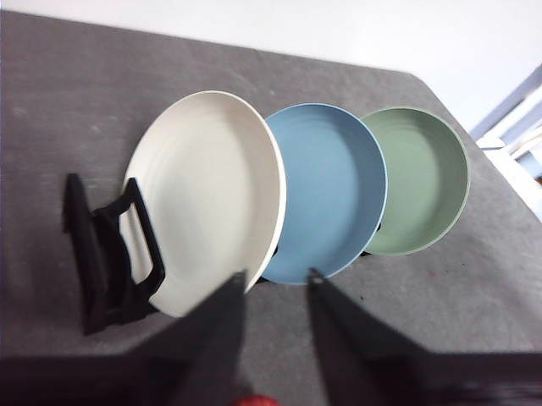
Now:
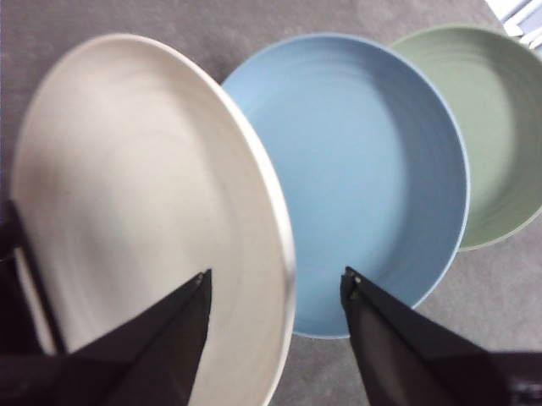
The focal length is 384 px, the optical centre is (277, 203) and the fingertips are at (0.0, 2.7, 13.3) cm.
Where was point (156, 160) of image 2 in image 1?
[213, 161]
